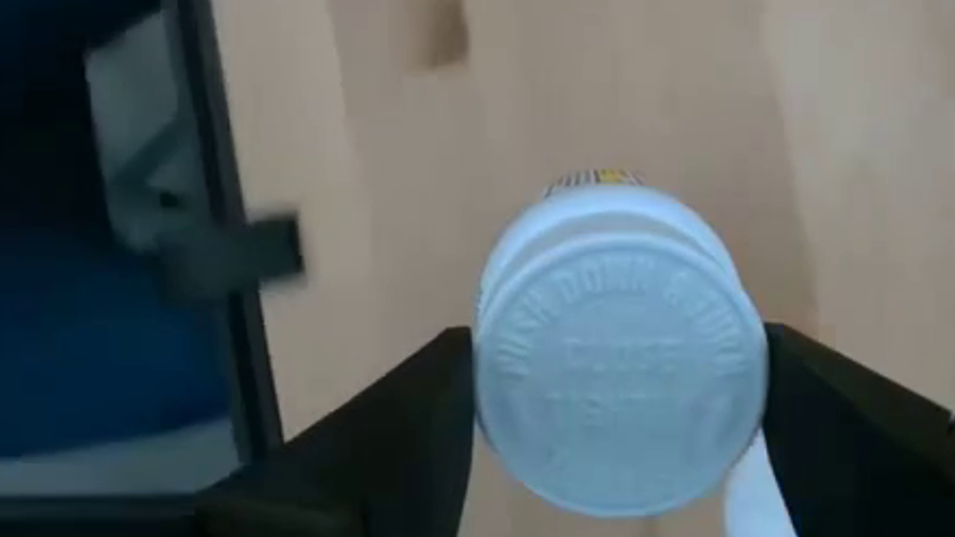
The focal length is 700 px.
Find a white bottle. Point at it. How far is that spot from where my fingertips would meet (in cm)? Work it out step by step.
Where the fingertips would meet: at (612, 352), depth ~ 10.9 cm
White bottle: at (620, 338), depth ~ 9.9 cm
Forward = object depth - fingertip depth = 9.9 - 10.9 = -1.0 cm
Right of the fingertips ~ 0.0 cm
Down from the fingertips ~ -0.4 cm
Total distance = sqrt(forward**2 + right**2 + down**2) = sqrt((-1.0)**2 + 0.0**2 + (-0.4)**2) = 1.1 cm
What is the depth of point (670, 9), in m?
0.220
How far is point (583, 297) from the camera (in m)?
0.097
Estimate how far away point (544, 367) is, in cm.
10.1
